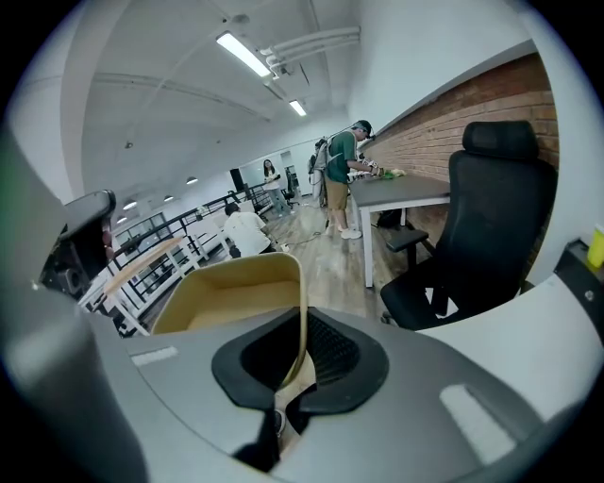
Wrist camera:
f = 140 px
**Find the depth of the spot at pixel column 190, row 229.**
The picture puts the spot at pixel column 190, row 229 at a depth of 7.2 ft.

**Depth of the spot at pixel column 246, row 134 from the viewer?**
Relative to the camera, the spot at pixel column 246, row 134 sits at a depth of 15.1 ft.

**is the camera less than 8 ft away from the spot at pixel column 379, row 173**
yes

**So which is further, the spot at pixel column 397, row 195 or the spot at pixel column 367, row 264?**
In this photo, of the spot at pixel column 397, row 195 and the spot at pixel column 367, row 264, the more distant one is the spot at pixel column 367, row 264.

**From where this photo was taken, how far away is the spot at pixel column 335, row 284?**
From where the picture was taken, the spot at pixel column 335, row 284 is about 4.2 ft away.

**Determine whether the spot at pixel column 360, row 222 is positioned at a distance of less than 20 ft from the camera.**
yes

